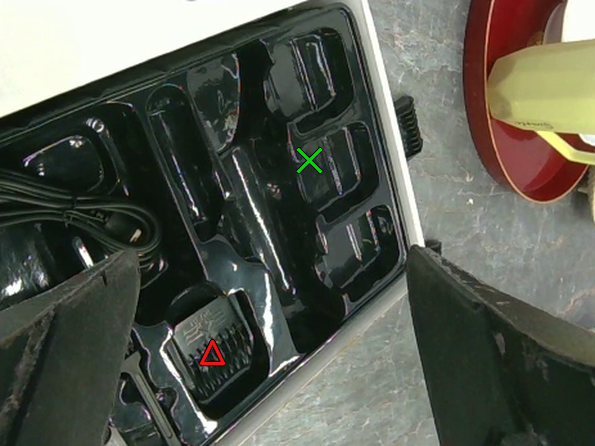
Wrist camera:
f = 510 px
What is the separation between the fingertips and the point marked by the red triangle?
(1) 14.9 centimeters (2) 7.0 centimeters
1
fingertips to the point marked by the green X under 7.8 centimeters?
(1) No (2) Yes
1
